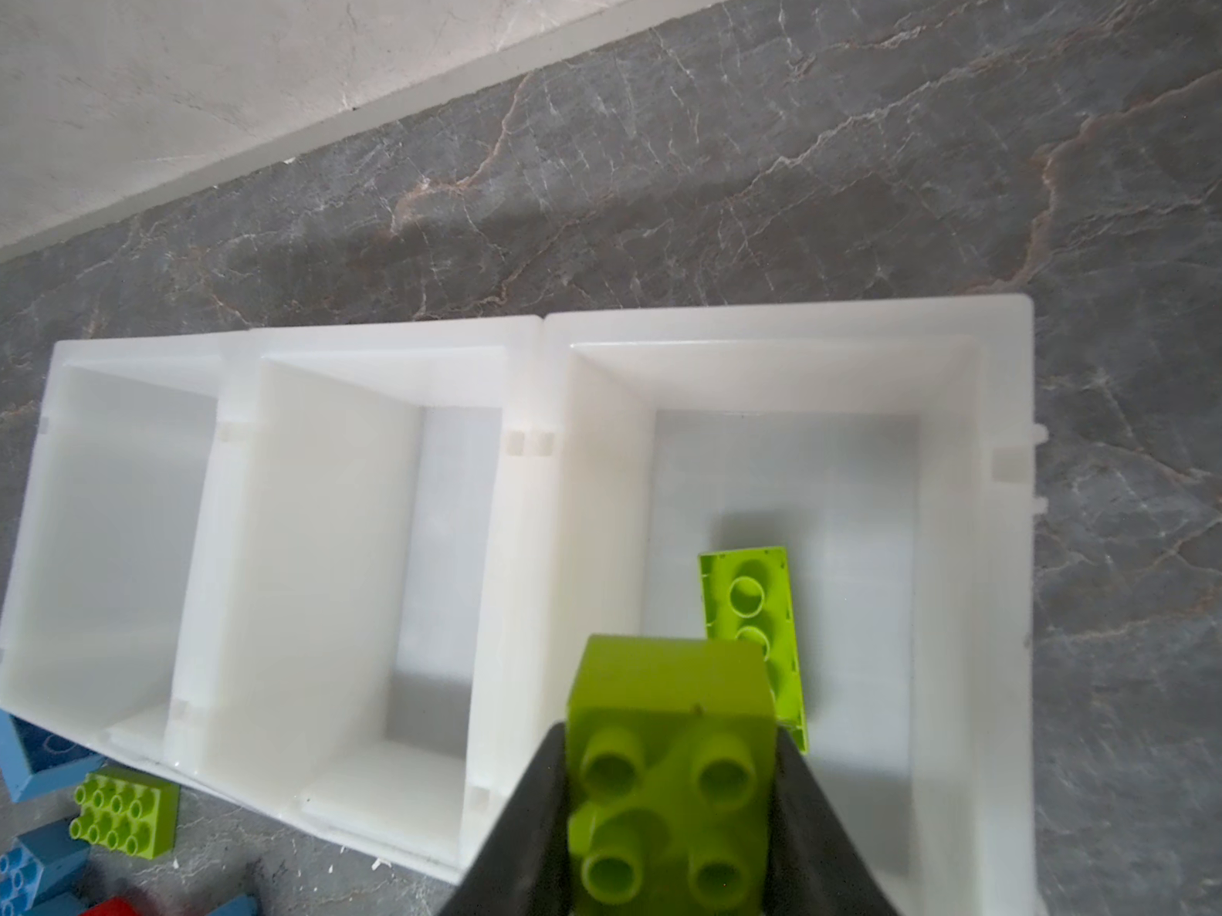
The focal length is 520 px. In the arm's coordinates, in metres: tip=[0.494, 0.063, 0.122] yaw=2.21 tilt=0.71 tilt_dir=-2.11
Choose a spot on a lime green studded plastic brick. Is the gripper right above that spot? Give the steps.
Lime green studded plastic brick: pixel (671, 728)
Going straight down, the gripper lands at: (664, 749)
Gap right in the picture ≈ 0.007 m
Gap up in the picture ≈ 0.007 m
Picture right, in the arm's axes = (cos(yaw), sin(yaw)) = (cos(2.21), sin(2.21)) = (-0.597, 0.803)
Picture up, in the arm's axes = (-sin(yaw), cos(yaw)) = (-0.803, -0.597)
Move = gap right × picture right + gap up × picture up = 0.007 × (-0.597, 0.803) + 0.007 × (-0.803, -0.597) = (-0.010, 0.001) m
Goal = tip + move = (0.494, 0.063) + (-0.010, 0.001) = (0.484, 0.064) m
Distance to move = √((-0.010)² + 0.001²) = 0.010 m
Lined up (within 0.02 m)? 0.010 < 0.02, so yes
